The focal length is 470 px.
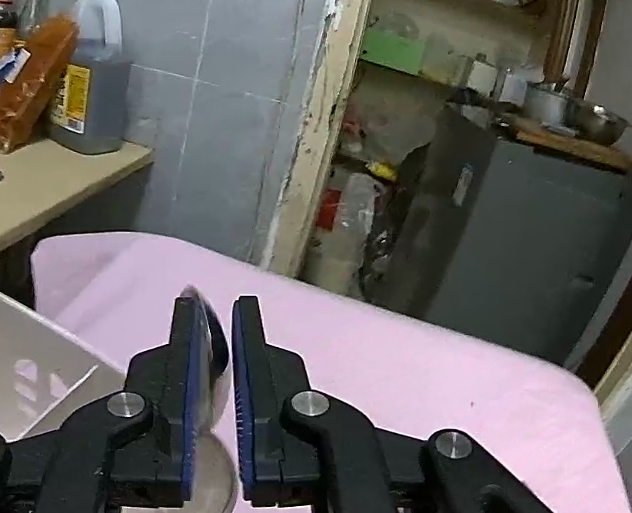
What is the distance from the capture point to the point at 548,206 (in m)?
1.008

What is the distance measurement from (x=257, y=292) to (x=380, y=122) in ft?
5.407

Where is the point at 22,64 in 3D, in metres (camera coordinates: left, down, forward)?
(0.385, -0.254, 0.504)

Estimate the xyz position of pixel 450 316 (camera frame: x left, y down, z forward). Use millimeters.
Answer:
(-345, 156, 1163)

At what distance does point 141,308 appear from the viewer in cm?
33.2

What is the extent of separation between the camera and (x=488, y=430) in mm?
358

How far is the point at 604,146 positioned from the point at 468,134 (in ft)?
1.267

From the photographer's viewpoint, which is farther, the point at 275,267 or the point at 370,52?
the point at 370,52

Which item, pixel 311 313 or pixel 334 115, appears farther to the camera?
pixel 334 115

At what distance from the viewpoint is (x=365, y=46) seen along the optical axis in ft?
5.358

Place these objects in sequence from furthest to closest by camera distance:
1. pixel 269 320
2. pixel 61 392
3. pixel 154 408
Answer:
pixel 269 320 > pixel 61 392 > pixel 154 408

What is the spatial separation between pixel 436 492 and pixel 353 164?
5.934 feet

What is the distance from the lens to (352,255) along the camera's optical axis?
1.689 m

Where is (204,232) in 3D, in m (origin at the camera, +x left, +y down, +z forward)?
(0.175, -0.037, 0.729)

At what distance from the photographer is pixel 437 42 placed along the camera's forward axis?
69.31 inches

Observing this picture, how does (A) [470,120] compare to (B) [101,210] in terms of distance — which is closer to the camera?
(B) [101,210]

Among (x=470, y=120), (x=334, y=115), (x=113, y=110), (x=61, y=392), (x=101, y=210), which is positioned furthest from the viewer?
(x=470, y=120)

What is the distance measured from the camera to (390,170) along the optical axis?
1834 millimetres

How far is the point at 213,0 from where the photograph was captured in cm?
57.0

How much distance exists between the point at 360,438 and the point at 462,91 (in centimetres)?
184.4

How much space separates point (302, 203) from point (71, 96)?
1.211 ft

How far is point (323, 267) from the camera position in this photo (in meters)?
1.706

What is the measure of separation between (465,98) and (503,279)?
88.1 cm
